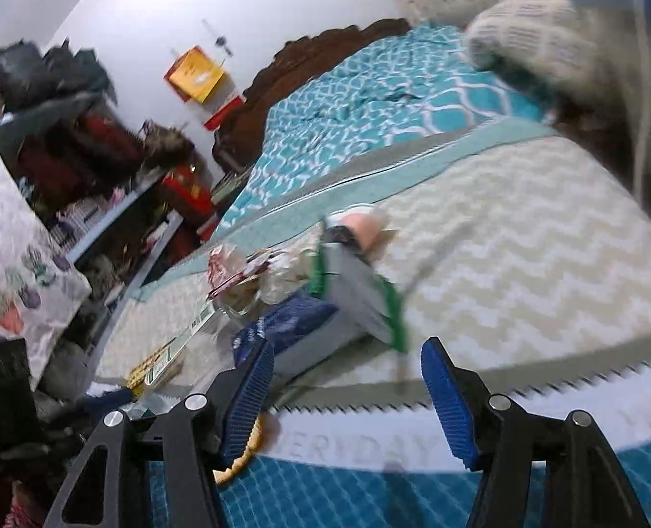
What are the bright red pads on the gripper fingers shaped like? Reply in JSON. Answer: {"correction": "the gripper pads are blue, not red", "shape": "roughly rectangular, with a ridged surface"}
The wooden headboard seen at x=318, y=50 closer than 30 in to the lens? Reply YES or NO. Answer: NO
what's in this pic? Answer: A gripper with two blue-padded fingers is in front of a bed with a small pile of packets and other items on it, next to cluttered shelves.
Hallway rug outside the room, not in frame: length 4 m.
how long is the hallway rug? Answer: 4 m
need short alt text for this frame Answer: Gripper facing a pile of mixed items on a bed in a cluttered bedroom.
